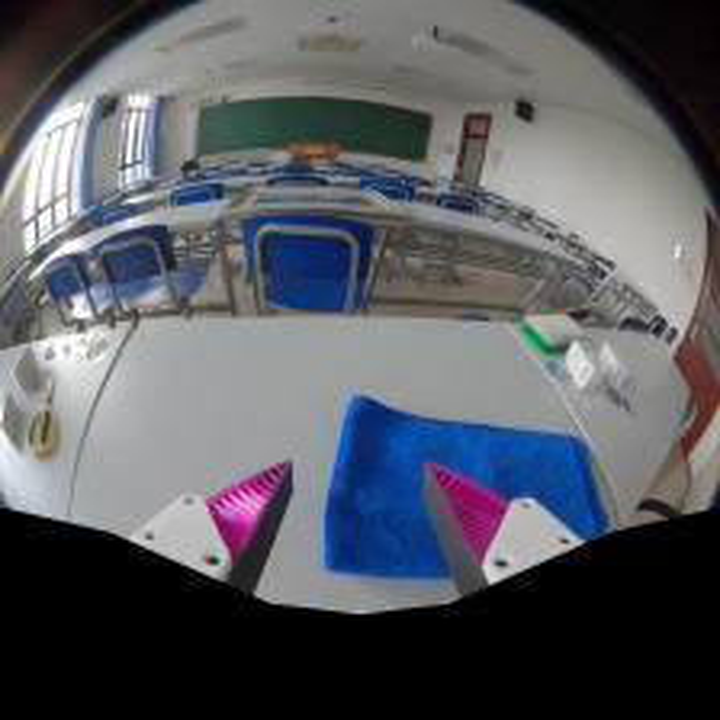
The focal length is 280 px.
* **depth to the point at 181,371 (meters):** 0.28
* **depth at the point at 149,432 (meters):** 0.21
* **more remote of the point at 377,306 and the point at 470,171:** point at 470,171
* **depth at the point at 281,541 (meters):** 0.17
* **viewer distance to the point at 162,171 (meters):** 4.23
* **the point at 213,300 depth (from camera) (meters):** 1.66
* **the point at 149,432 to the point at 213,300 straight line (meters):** 1.70
